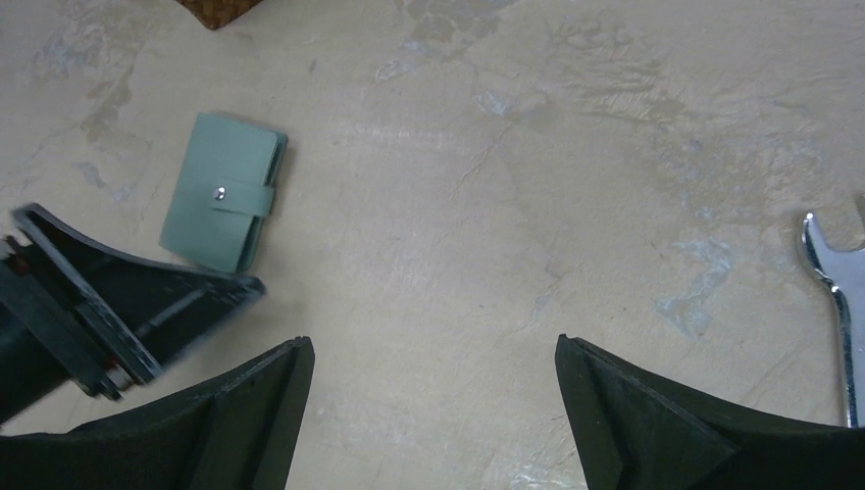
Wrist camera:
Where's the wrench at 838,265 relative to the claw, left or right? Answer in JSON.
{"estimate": "right"}
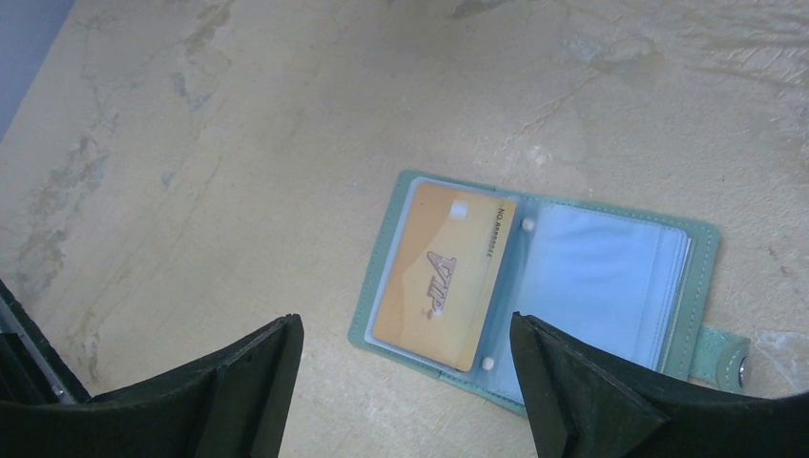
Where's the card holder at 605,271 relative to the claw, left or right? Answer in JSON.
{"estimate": "right"}
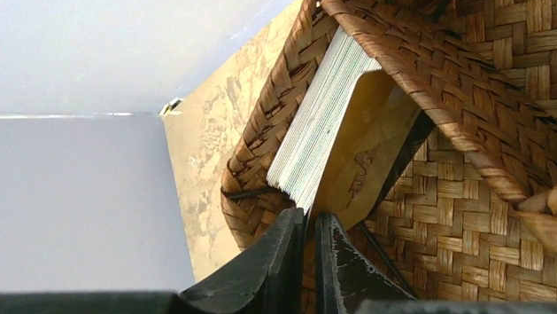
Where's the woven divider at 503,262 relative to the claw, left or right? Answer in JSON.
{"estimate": "right"}
